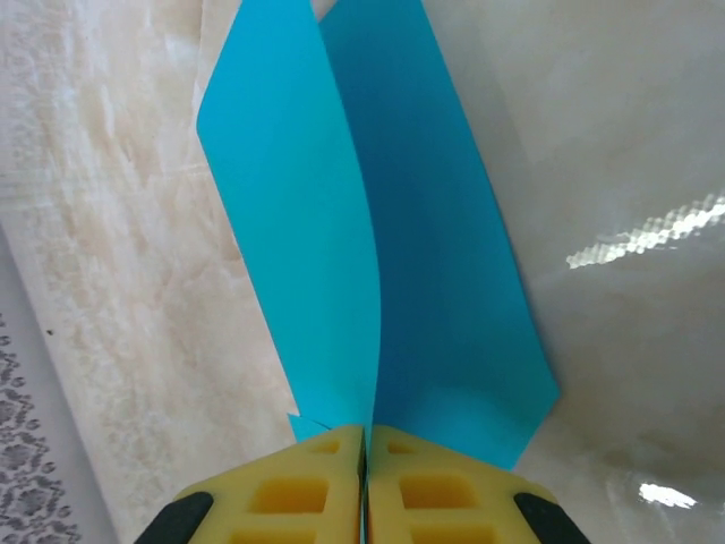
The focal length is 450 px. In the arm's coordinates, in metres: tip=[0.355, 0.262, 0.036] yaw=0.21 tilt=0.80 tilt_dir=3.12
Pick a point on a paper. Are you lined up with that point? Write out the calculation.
Paper: at (414, 312)
Going straight down, the gripper lands at: (420, 409)
Gap right in the picture ≈ -0.003 m
Gap up in the picture ≈ 0.023 m
Picture right, in the arm's axes = (cos(yaw), sin(yaw)) = (cos(0.21), sin(0.21)) = (0.978, 0.208)
Picture up, in the arm's axes = (-sin(yaw), cos(yaw)) = (-0.208, 0.978)
Move = gap right × picture right + gap up × picture up = -0.003 × (0.978, 0.208) + 0.023 × (-0.208, 0.978) = (-0.008, 0.022) m
Target = tip + move = (0.355, 0.262) + (-0.008, 0.022) = (0.347, 0.284) m
Distance to move = √((-0.008)² + 0.022²) = 0.023 m
Lined up (within 0.02 m)? 0.023 ≥ 0.02, so no
